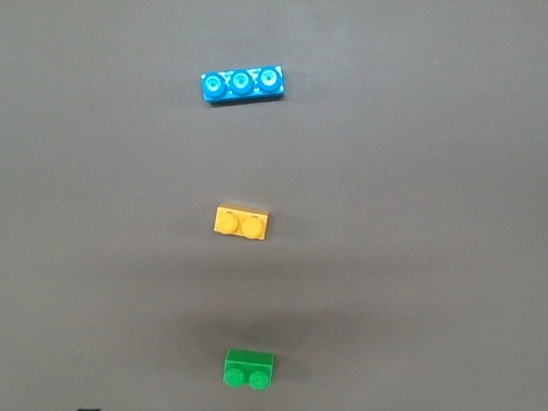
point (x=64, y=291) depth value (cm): 64.8
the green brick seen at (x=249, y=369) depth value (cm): 61.4
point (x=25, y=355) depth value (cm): 66.3
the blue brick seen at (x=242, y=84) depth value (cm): 56.5
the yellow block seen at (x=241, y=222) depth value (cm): 59.5
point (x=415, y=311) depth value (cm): 64.3
